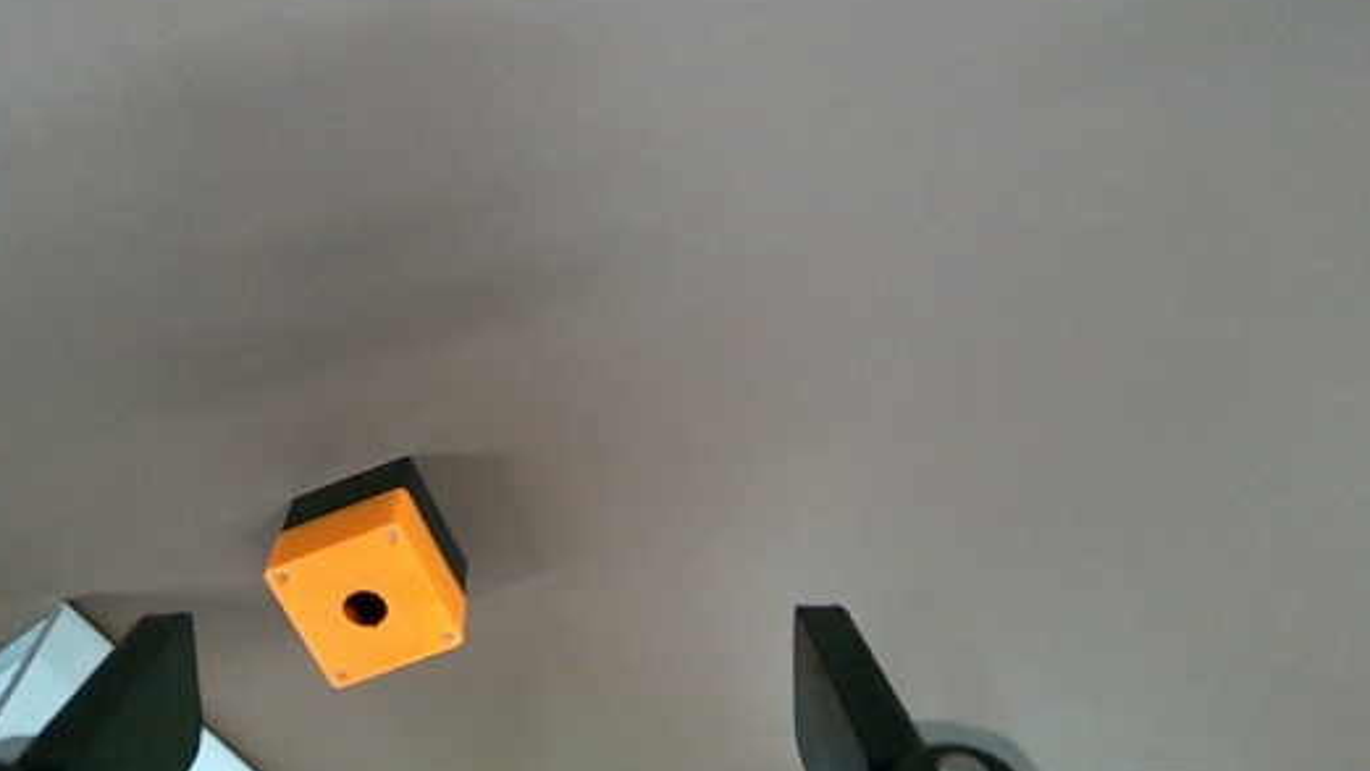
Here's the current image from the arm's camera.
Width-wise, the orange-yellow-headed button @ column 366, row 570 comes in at 8.9 centimeters.
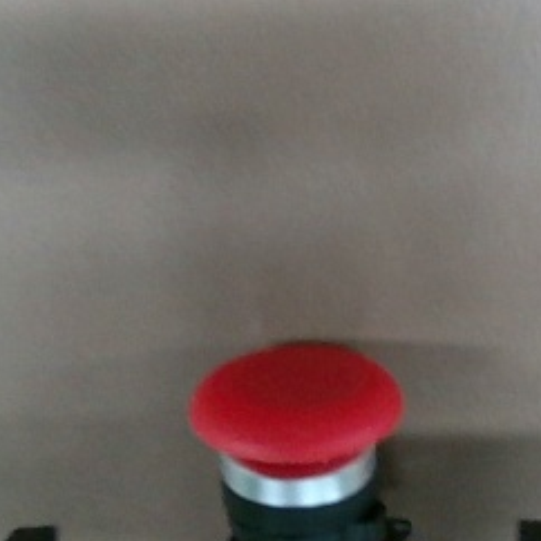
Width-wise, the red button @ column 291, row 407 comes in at 3.8 centimeters.
